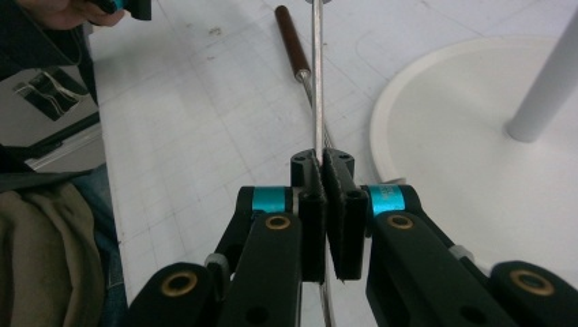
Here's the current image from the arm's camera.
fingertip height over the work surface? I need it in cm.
about 10.4 cm

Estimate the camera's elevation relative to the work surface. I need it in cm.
about 20.1 cm

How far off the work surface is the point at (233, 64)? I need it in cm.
about 0.0 cm

